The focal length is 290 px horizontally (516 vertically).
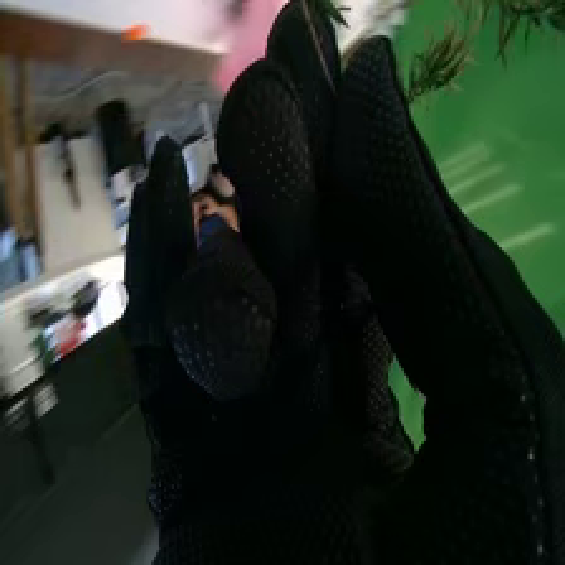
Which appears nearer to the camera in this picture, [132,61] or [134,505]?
[132,61]

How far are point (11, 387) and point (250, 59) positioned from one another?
610 mm

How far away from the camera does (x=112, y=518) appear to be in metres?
0.74

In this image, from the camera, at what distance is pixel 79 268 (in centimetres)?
63.3

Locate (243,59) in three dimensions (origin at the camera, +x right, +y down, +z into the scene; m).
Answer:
(-0.031, -0.092, 0.210)

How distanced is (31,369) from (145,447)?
0.36m

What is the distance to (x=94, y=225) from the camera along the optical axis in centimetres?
195.3

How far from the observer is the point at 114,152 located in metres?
1.90

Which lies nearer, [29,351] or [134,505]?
[29,351]

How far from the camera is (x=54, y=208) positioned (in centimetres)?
178.9

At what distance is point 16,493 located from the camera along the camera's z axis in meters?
0.60

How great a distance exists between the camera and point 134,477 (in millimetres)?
802

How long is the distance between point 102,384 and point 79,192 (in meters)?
1.51

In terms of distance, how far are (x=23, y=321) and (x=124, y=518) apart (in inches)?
15.33

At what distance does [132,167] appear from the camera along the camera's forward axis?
202.1 cm

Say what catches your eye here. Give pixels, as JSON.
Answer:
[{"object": "thin green sprig", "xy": [442, 64]}]

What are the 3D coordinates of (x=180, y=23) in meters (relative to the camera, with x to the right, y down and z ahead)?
(-0.078, -0.107, 0.210)
